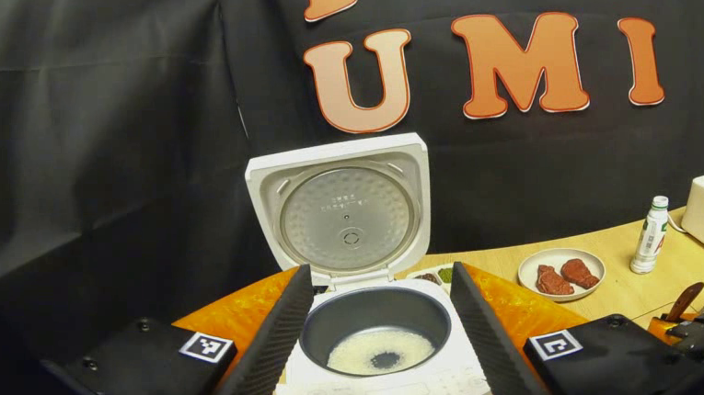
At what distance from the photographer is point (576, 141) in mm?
600

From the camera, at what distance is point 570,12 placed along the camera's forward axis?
18.04 inches

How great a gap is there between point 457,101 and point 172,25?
88.5 centimetres

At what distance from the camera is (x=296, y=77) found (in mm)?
834

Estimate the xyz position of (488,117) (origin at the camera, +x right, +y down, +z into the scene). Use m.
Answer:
(0.347, -0.225, 0.665)

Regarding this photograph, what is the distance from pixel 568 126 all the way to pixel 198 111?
1.039 metres

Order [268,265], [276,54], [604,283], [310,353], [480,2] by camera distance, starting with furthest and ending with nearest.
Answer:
[268,265] > [276,54] > [480,2] > [604,283] > [310,353]

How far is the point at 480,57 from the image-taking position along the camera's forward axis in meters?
0.606

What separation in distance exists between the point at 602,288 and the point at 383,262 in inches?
19.27

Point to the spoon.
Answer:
(687, 299)

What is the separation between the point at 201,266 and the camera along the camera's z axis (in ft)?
2.376

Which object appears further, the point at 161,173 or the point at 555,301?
the point at 161,173

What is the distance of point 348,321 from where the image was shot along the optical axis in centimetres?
43.7

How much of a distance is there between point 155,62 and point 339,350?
2.839ft

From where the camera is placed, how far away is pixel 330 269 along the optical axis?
0.433 meters

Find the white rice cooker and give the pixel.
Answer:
(386, 376)

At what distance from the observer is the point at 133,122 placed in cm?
55.0

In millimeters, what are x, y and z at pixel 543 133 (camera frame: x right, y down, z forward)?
(496, -171, 629)

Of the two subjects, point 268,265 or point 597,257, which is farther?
point 268,265
